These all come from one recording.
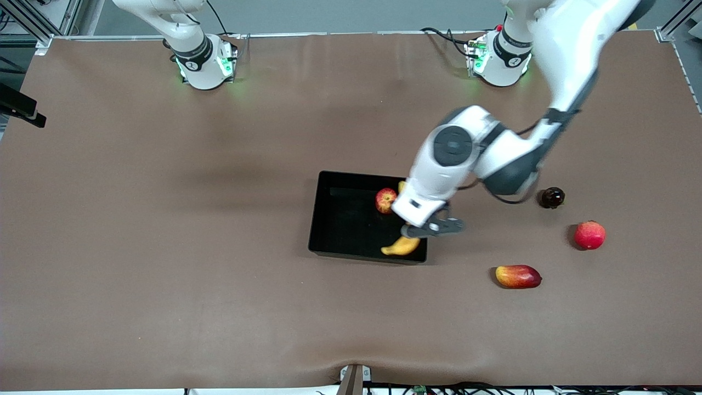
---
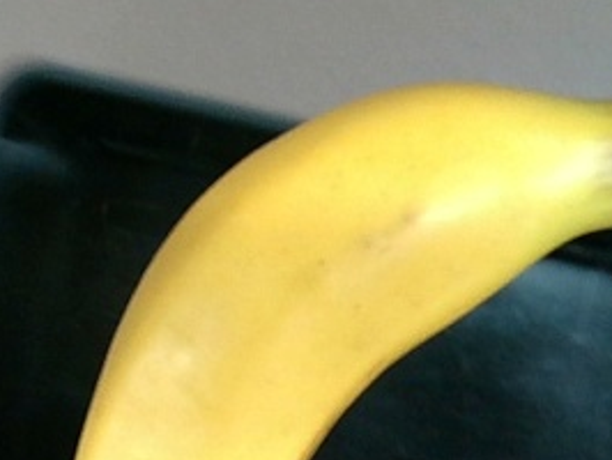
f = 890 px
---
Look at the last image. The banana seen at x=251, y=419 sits 125 mm from the camera.
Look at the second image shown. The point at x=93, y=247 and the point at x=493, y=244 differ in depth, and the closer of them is the point at x=493, y=244.
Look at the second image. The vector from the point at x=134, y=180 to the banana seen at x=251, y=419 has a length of 210 mm.
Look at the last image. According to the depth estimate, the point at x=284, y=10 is 331 mm from the camera.
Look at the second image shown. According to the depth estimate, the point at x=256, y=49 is 330 mm from the camera.
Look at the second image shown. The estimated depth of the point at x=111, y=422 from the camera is 124 mm.
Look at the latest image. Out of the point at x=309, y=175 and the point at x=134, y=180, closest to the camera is the point at x=309, y=175.
